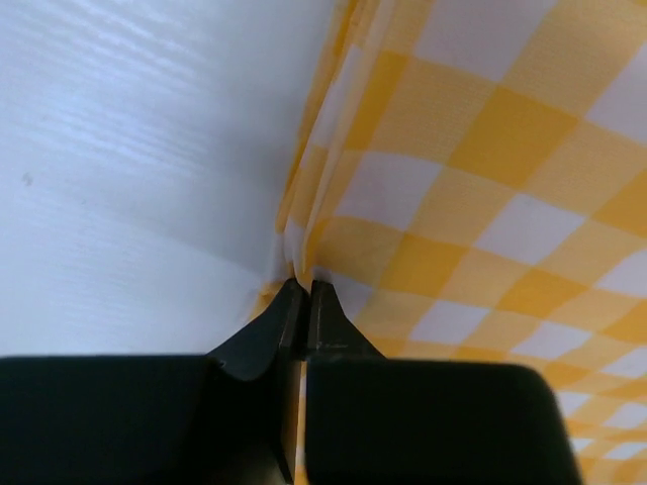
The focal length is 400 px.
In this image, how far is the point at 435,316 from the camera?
158 millimetres

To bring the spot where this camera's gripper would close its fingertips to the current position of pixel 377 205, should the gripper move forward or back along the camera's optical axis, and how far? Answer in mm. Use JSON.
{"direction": "back", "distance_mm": 27}

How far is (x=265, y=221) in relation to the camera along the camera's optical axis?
0.131m

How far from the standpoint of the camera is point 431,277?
0.472ft

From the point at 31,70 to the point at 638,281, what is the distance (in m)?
0.212

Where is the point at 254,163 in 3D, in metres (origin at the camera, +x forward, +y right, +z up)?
(0.117, -0.020, 0.024)

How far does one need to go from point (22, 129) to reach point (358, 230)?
0.098 meters

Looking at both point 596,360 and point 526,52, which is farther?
point 596,360

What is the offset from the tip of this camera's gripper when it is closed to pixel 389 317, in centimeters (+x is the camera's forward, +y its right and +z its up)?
(0.6, 3.2, -1.1)

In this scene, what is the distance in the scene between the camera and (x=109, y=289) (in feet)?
0.478

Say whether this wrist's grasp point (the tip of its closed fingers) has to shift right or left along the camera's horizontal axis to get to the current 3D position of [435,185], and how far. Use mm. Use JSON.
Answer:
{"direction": "right", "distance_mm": 40}

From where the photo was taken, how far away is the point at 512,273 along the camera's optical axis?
0.147 meters

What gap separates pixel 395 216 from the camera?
0.412ft

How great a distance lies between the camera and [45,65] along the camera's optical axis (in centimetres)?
9.6

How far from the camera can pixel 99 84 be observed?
100mm

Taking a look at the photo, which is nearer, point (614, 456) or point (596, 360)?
point (596, 360)

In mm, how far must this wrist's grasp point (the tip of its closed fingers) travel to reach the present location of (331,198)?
44

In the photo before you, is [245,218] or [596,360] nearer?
[245,218]

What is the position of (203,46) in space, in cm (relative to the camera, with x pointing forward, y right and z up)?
(9.6, -2.9, 4.9)

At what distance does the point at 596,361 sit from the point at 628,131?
0.404 ft

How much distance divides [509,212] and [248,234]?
0.284 feet

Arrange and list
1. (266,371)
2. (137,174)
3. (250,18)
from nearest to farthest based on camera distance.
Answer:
(266,371) → (250,18) → (137,174)

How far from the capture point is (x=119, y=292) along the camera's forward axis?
0.147 metres

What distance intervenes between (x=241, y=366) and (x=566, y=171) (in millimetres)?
112

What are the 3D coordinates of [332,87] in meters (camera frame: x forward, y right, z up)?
(0.103, 0.002, 0.041)

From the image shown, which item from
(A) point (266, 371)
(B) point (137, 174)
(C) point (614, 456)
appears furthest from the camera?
(C) point (614, 456)

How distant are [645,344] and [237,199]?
195mm
